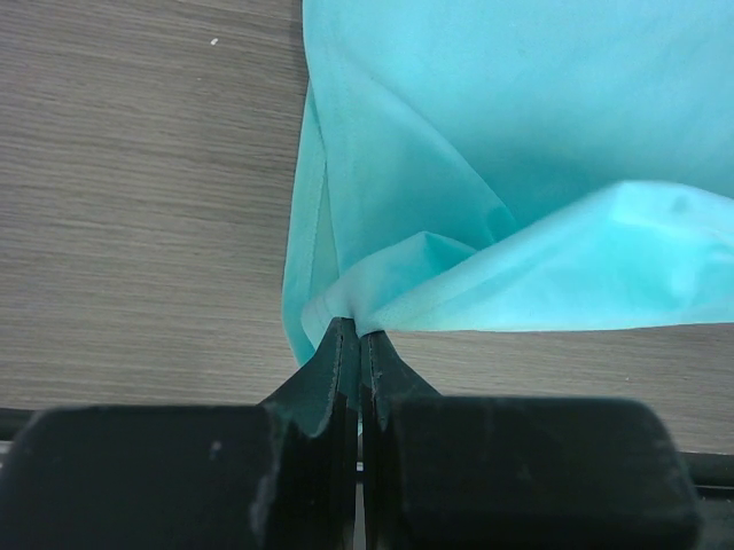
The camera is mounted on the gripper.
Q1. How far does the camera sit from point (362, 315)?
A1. Around 14.5 centimeters

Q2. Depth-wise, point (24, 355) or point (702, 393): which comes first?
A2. Point (24, 355)

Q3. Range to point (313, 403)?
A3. Around 7.8 centimeters

